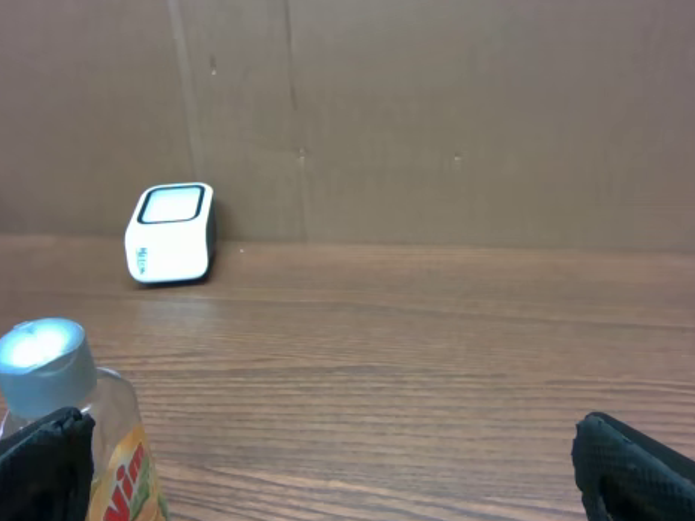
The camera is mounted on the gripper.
How far do the fingertips need to slide left or right to match up with the bottle? Answer in centimeters. Roughly is fine.

left: 10

Quick check: fingertips to the bottle, along the approach axis, how far? Answer in centimeters. Roughly is fine. Digits only.

6

